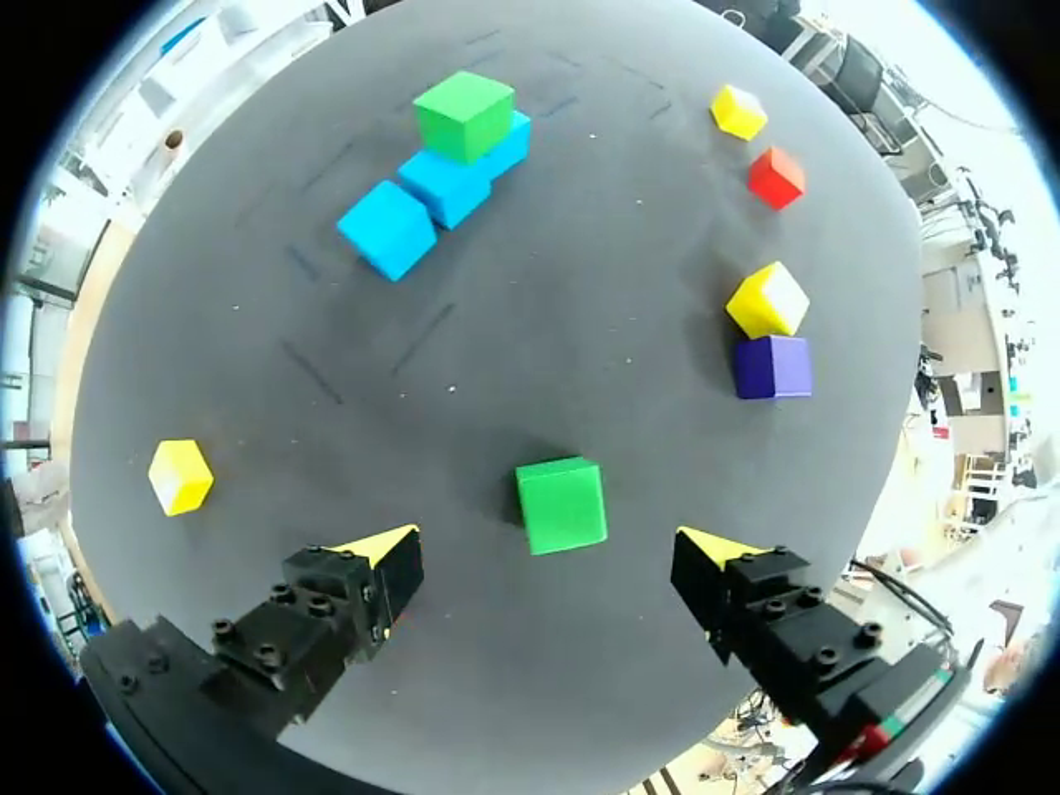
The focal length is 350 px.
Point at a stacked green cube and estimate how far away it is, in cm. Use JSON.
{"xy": [461, 113], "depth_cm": 9.3}
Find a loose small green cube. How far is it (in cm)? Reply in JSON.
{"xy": [562, 505], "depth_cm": 12.1}
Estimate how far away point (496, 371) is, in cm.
15.1
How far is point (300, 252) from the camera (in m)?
0.141
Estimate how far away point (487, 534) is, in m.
0.148
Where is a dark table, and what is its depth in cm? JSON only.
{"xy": [499, 332], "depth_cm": 15.2}
